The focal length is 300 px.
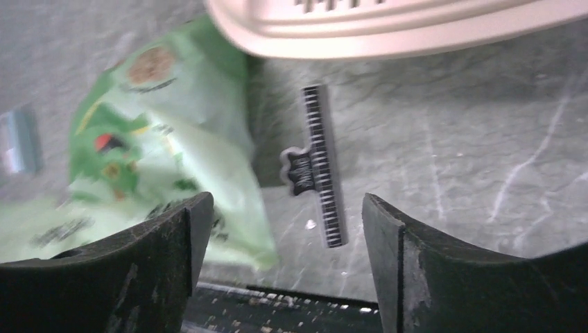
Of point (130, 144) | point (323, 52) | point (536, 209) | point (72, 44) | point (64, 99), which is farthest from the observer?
point (64, 99)

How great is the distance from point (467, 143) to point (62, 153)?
558 mm

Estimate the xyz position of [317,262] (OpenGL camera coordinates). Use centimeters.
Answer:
(1.7, -9.6, -29.6)

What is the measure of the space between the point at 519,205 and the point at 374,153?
4.32 inches

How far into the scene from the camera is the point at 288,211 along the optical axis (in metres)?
0.301

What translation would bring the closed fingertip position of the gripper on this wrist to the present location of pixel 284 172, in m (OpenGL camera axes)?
(-0.009, 0.012, -0.145)

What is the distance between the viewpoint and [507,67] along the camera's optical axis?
205 mm

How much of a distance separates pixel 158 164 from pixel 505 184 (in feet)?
0.883

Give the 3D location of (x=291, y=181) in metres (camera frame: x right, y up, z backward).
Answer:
(-0.008, -0.016, -0.289)

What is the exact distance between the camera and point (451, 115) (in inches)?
8.87

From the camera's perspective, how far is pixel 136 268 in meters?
0.079

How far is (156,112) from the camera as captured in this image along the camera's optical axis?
0.733 ft

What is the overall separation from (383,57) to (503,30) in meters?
0.056

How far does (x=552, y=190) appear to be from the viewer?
20.5 centimetres

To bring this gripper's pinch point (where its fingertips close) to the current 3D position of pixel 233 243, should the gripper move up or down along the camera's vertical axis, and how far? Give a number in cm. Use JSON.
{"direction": "down", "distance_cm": 3.3}

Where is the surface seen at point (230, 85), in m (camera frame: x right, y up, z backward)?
(-0.059, 0.068, -0.259)

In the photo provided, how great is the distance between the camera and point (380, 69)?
24.2cm

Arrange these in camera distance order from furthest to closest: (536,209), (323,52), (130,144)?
(130,144) → (536,209) → (323,52)

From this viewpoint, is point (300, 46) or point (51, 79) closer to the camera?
point (300, 46)

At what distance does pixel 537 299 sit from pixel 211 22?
10.86 inches

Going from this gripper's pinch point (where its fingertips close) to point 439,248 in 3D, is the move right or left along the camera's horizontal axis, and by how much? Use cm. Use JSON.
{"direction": "right", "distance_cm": 4.3}

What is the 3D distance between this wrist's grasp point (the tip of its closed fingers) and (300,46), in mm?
95

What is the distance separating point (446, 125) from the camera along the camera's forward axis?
0.228 meters

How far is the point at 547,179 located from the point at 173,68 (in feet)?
0.936

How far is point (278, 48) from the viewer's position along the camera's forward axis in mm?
188

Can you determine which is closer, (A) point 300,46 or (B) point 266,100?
(A) point 300,46

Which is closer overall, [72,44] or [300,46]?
[300,46]
